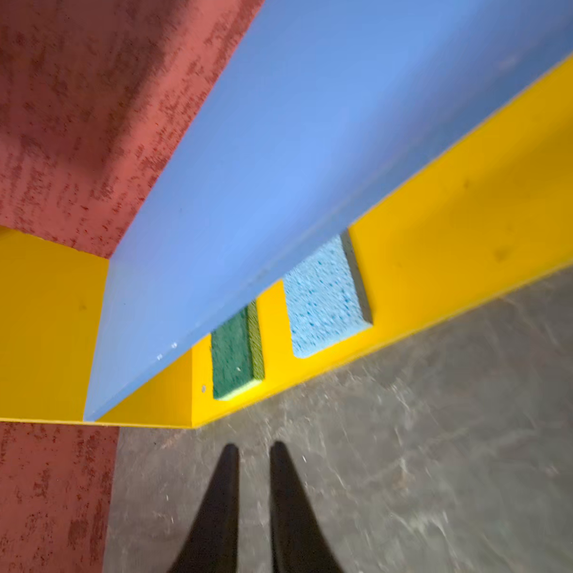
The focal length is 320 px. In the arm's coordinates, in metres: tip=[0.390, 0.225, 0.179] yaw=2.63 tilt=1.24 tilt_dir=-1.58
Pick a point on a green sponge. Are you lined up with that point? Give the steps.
Green sponge: pixel (237, 356)
Where the gripper would land if it went straight down: (485, 462)
Gap right in the picture ≈ -0.190 m
Gap up in the picture ≈ 0.096 m
Picture right, in the arm's axes = (cos(yaw), sin(yaw)) = (cos(2.63), sin(2.63)) = (-0.872, 0.490)
Picture up, in the arm's axes = (-sin(yaw), cos(yaw)) = (-0.490, -0.872)
Move = gap right × picture right + gap up × picture up = -0.190 × (-0.872, 0.490) + 0.096 × (-0.490, -0.872) = (0.119, -0.177) m
Goal = tip + move = (0.390, 0.225) + (0.119, -0.177) = (0.509, 0.048) m
Distance to move = √(0.119² + (-0.177)²) = 0.213 m
Lined up (within 0.02 m)? 0.213 ≥ 0.02, so no
